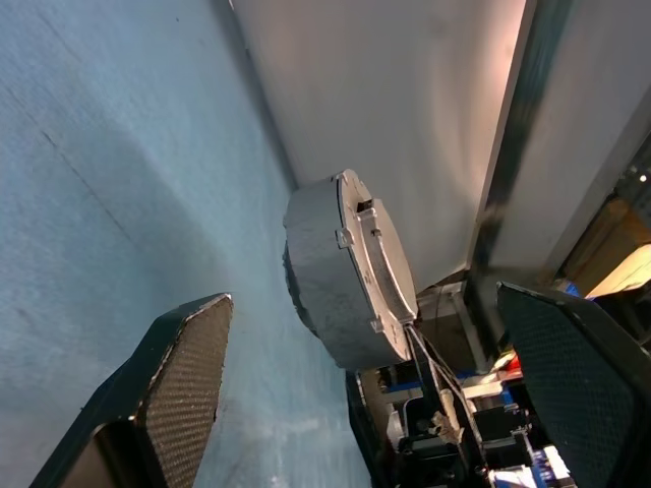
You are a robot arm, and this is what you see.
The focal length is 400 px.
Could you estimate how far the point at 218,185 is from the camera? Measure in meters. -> It's about 0.314m away.
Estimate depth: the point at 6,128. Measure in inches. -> 4.8in or so.
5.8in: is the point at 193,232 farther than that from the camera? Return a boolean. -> true
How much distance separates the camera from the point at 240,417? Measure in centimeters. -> Roughly 24.2cm from the viewpoint.
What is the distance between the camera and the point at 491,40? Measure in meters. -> 0.552m or so.
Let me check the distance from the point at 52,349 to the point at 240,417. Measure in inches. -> Estimated: 5.7in.
